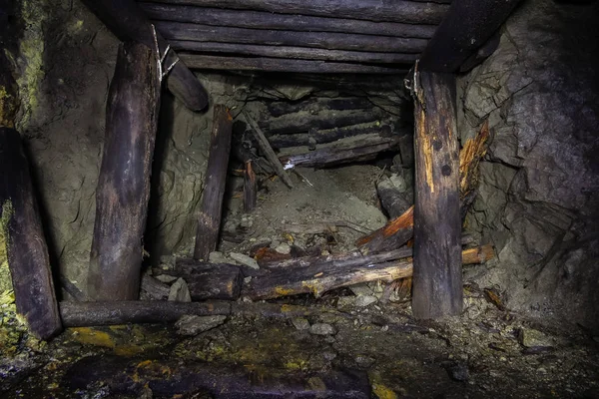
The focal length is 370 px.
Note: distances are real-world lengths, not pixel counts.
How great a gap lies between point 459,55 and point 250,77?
103 inches

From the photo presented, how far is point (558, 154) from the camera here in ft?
8.87

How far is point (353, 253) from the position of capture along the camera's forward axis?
361cm

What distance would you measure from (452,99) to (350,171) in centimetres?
306

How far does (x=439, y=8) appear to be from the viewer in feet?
8.64

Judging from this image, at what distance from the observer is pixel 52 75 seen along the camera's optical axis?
8.85ft

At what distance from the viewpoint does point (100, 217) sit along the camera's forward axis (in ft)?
8.93

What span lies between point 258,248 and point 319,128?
2371 mm

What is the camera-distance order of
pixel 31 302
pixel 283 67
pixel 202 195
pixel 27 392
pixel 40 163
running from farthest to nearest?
pixel 202 195
pixel 283 67
pixel 40 163
pixel 31 302
pixel 27 392

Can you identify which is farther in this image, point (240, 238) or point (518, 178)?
point (240, 238)

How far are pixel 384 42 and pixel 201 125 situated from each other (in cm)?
253

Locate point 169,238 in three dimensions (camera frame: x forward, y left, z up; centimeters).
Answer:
(422, 147, -45)

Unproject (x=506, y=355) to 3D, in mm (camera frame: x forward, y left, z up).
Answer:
(2438, -1354, -1021)

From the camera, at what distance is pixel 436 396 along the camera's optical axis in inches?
81.5

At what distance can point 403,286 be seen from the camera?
3.46m

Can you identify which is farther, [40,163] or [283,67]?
[283,67]

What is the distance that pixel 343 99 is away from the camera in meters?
5.57

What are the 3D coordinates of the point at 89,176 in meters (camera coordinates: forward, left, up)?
(2.93, 1.65, 0.18)

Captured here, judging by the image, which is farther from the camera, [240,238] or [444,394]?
[240,238]

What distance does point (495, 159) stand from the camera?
3.13 meters

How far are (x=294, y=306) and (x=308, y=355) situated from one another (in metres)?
0.68

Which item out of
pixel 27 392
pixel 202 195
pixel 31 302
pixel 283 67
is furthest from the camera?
pixel 202 195

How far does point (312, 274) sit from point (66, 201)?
2.08 meters
